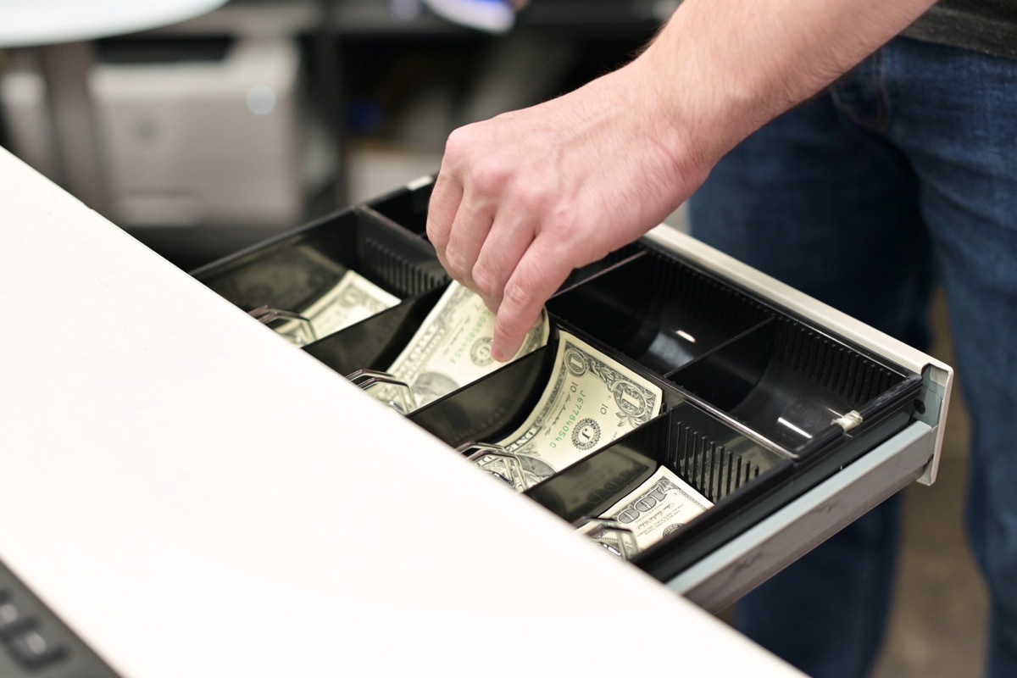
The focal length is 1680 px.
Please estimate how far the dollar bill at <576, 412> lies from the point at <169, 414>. 252 millimeters
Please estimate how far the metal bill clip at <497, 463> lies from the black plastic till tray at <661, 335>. 139 millimeters
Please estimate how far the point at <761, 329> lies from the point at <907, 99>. 187 millimeters
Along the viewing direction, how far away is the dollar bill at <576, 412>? 877 millimeters
